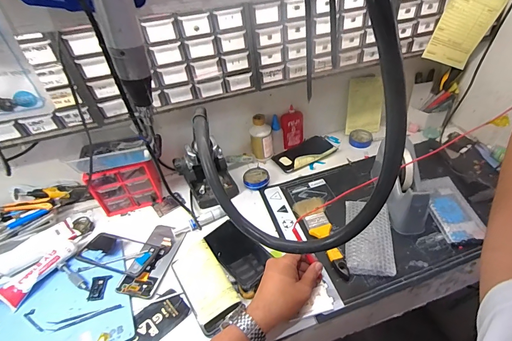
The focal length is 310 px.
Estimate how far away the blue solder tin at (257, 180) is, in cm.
74.1
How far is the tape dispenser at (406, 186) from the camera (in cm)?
64.7
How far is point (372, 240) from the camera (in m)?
0.588
